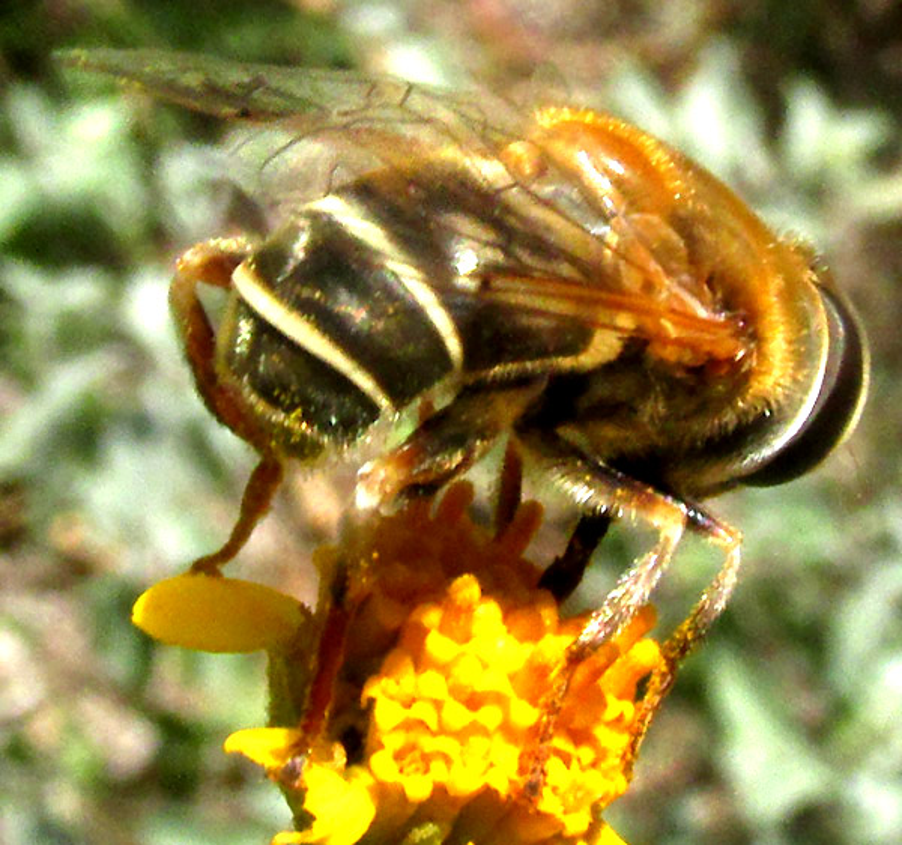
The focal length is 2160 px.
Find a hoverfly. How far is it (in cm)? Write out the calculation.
Location: (504, 314)
Edge pixels: (65, 56), (841, 441)
Apparent size = √((841 - 65)² + (441 - 56)²) = 866 px
Actual size ≈ 1.2 cm
Depth = focal length × actual size / apparent size = 2160 × 1.2 / 866 = 3.0 cm
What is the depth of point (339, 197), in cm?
3.0
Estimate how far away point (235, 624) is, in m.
0.033
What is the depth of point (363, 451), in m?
0.031
